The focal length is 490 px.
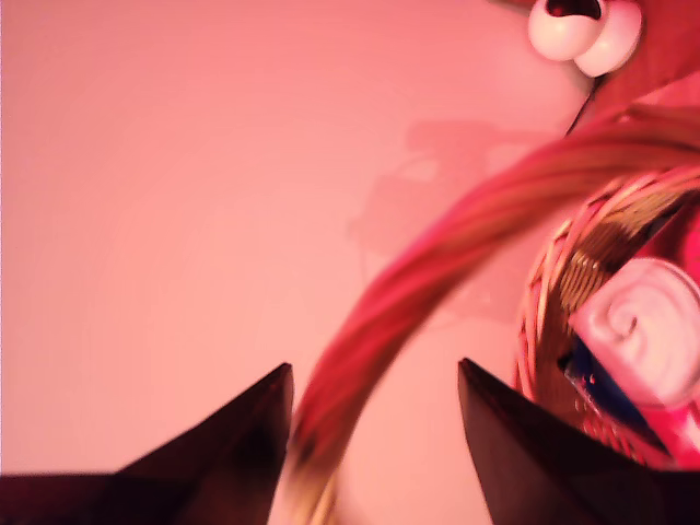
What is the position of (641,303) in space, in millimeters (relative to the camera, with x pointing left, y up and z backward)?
(-125, -14, -224)

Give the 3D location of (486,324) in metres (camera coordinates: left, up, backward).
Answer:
(-0.123, -0.052, -0.494)

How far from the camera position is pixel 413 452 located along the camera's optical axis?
1.428ft

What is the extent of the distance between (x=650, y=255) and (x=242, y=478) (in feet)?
0.69

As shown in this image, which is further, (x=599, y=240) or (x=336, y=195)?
(x=336, y=195)

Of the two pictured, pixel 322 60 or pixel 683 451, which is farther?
pixel 322 60

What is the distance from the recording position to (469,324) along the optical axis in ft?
1.60

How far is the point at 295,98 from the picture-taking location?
47.2 centimetres

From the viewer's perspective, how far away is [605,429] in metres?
0.27

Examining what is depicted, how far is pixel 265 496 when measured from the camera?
0.353 ft

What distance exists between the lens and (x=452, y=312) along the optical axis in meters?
0.48

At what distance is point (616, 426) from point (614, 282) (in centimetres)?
7.4

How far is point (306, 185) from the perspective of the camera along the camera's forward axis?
1.495 ft

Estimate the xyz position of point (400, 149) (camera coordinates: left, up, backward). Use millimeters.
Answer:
(-39, 126, -504)

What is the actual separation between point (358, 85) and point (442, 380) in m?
0.30

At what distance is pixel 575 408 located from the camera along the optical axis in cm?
28.0

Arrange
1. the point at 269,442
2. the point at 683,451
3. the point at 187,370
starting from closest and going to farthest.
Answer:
the point at 269,442, the point at 683,451, the point at 187,370

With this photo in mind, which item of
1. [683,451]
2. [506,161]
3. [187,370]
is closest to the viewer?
[683,451]

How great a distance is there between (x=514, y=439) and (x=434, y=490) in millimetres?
379

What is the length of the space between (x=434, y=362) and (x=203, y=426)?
15.08 inches

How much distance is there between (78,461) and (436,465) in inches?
11.13

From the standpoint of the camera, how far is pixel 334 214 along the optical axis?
459 millimetres

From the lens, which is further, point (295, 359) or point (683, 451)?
point (295, 359)
